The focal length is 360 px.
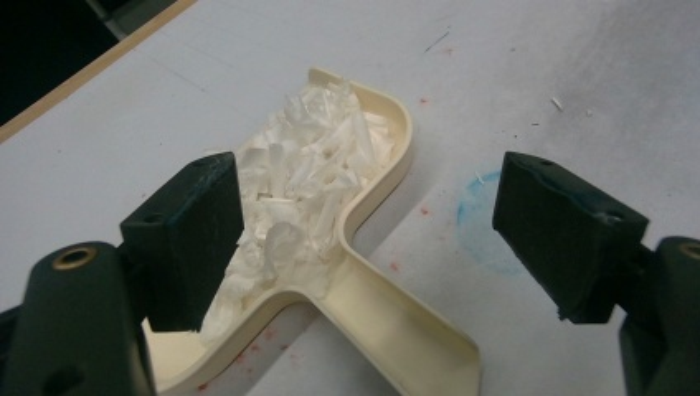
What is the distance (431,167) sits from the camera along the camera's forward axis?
172 mm

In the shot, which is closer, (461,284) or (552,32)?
(461,284)

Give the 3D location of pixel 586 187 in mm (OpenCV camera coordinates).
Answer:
(54, -2, 80)

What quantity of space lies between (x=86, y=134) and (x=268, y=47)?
163 mm

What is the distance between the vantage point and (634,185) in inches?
5.51

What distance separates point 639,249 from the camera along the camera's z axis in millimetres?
70

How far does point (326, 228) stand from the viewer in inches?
6.13

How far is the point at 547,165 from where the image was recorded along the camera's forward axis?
9.1 centimetres

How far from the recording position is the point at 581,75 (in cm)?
17.7

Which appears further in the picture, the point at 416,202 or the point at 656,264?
the point at 416,202

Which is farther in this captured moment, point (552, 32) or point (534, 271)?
point (552, 32)

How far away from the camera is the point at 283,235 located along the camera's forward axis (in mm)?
142

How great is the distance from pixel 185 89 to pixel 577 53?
265 mm

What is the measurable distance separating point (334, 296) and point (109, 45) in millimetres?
1692

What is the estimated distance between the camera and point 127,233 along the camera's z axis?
0.228 feet

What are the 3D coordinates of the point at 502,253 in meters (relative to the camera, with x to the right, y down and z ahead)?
(0.061, 0.022, 0.140)

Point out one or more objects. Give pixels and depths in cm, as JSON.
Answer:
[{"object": "dustpan", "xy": [375, 304], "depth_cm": 14.3}]
